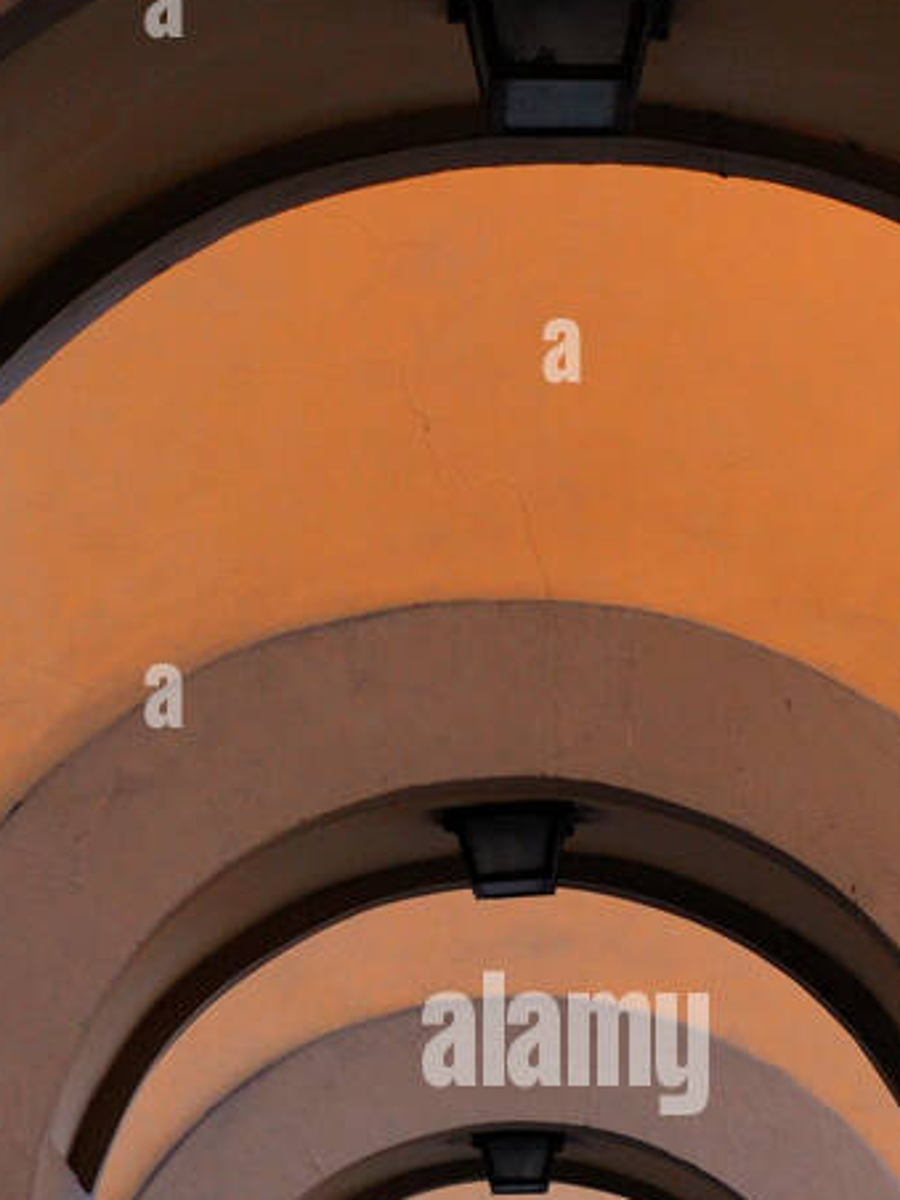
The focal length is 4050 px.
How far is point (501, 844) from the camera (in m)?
9.02
